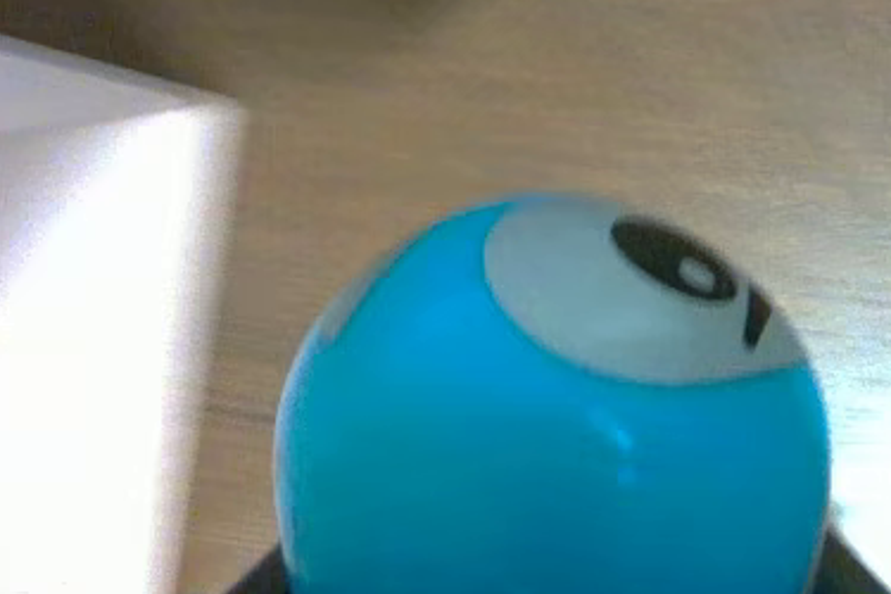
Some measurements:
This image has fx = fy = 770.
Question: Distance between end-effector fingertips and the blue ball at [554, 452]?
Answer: 1.4 inches

